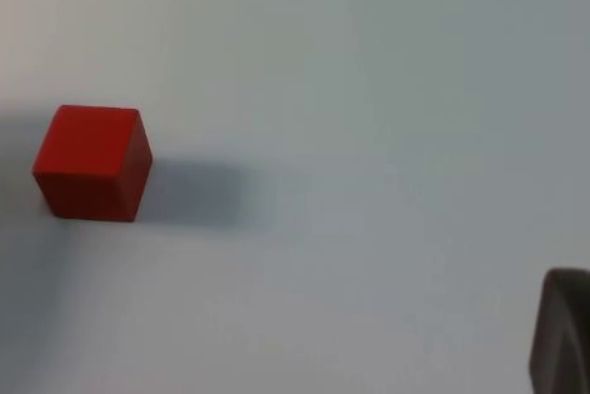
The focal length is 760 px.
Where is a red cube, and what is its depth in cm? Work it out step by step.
Pixel: (91, 169)
Edge pixels: (37, 159), (149, 166)
Size in pixels = √((149 − 37)² + (166 − 159)²) = 112 px
Physical size ≈ 6.8 cm
Distance from the camera = focal length × physical size ÷ size in pixels = 760 × 6.8 ÷ 112 = 46.1 cm
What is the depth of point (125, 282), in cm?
43.2
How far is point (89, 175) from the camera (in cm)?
42.3
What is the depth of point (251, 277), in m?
0.432
